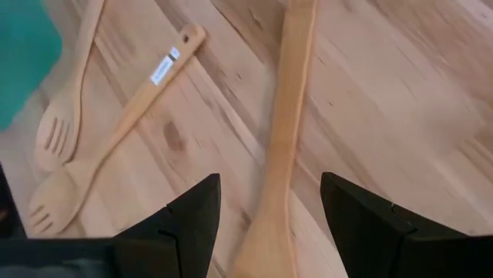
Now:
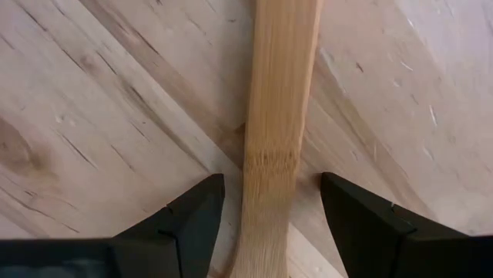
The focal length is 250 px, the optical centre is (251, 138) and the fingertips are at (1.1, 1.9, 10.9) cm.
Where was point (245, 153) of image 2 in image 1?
[269, 143]
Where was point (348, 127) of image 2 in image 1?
[326, 135]
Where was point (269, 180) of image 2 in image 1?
[278, 159]
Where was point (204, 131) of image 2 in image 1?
[251, 134]
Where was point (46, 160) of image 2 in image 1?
[184, 144]
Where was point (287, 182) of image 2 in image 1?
[287, 157]
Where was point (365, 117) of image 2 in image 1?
[335, 130]
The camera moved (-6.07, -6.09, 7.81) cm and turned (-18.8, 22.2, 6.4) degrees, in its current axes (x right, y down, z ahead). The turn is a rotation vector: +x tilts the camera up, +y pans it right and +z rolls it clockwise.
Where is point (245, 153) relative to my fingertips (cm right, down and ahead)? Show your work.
In image 1: (269, 143)
Lens distortion: small
Corrected for the turn = (269, 143) rotated by (18.8, -22.2, -6.4) degrees = (162, 59)
Disparity in y = 59 - 153 = -94 px
Pixels from centre = 59 - 138 = -79 px
Depth = (focal length * move down - pixels from centre * move ahead) / disparity = (250 * (-6.09) - (-79) * 7.81) / (-94) = (-1522.5 - (-616.99)) / (-94) = -905.51 / (-94) = 9.6 cm
Right of the camera = (x - centre x) * depth / focal length = (245 - 251) * 9.6 / 250 = -0.2 cm
Down from the camera = (y - centre y) * depth / focal length = (153 - 138) * 9.6 / 250 = 0.6 cm
From the fingertips = (right, down, depth) - fingertips = (-0.2, 0.6, 9.6) - (1.1, 1.9, 10.9) = (-1.3, -1.3, -1.3) cm
Between the fingers? maybe
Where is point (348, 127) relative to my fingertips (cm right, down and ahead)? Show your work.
In image 1: (326, 135)
Lens distortion: small
Corrected for the turn = (326, 135) rotated by (18.8, -22.2, -6.4) degrees = (222, 47)
Disparity in x = 222 - 348 = -126 px
Pixels from centre = 222 - 251 = -29 px
Depth = (focal length * move right - pixels from centre * move ahead) / disparity = (250 * (-6.07) - (-29) * 7.81) / (-126) = (-1517.5 - (-226.49)) / (-126) = -1291.01 / (-126) = 10.2 cm
Right of the camera = (x - centre x) * depth / focal length = (348 - 251) * 10.2 / 250 = 4.0 cm
Down from the camera = (y - centre y) * depth / focal length = (127 - 138) * 10.2 / 250 = -0.4 cm
From the fingertips = (right, down, depth) - fingertips = (4.0, -0.4, 10.2) - (1.1, 1.9, 10.9) = (2.9, -2.3, -0.7) cm
Between the fingers? no
